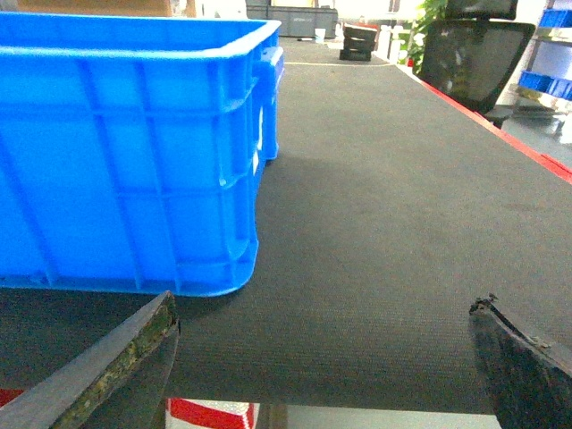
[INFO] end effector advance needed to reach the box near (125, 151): 5 inches
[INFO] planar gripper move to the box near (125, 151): 4 inches left and 0 inches up
